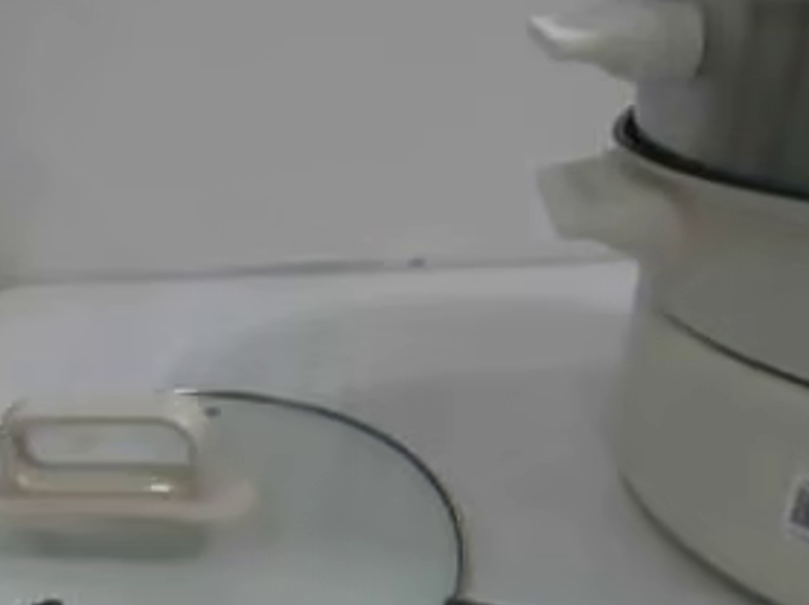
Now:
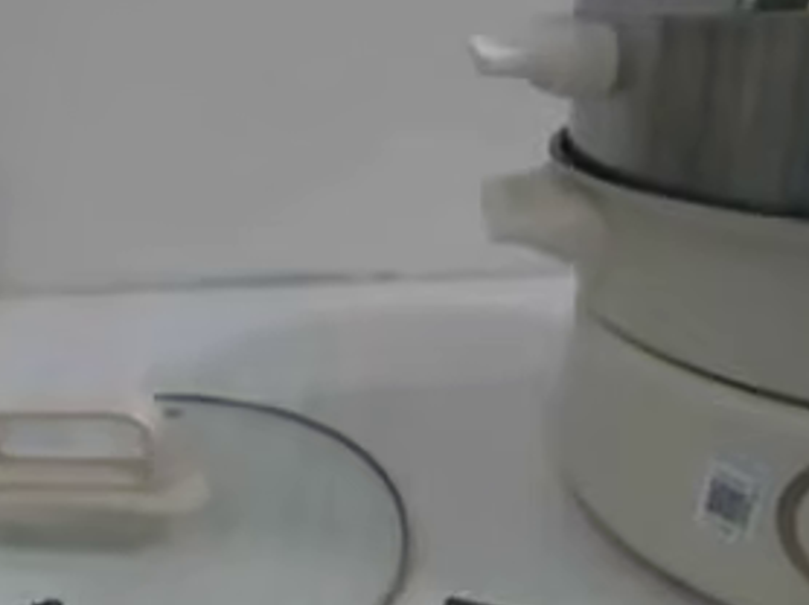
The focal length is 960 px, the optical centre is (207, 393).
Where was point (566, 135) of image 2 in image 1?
[631, 121]
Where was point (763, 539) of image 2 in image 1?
out of view
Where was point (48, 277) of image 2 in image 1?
[67, 267]
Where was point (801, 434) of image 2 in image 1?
out of view
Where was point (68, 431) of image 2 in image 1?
[103, 434]
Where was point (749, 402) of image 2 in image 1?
out of view
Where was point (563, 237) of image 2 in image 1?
[633, 230]
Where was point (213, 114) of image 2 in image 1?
[239, 98]
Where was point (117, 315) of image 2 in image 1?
[141, 306]
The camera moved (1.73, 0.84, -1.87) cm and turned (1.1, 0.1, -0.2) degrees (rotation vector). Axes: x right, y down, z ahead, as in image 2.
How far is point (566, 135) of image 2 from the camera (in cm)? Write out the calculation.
In image 1: (631, 121)
Lens distortion: small
Without the rotation = (631, 121) rotated by (-1.1, -0.1, 0.2) degrees = (628, 142)
Parallax in x = 628 − 566 = 62 px
Pixels from centre = 628 − 207 = 421 px
Depth = (focal length × move right − pixels from centre × move ahead) / parallax = (960 × 1.73 − 421 × (-1.87)) / 62 = (1660.8 − (-787.27)) / 62 = 2448.07 / 62 = 39.5 cm
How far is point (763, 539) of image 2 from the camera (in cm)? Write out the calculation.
In image 1: out of view, so can't triangulate
Estimated depth ≈ 30.9 cm
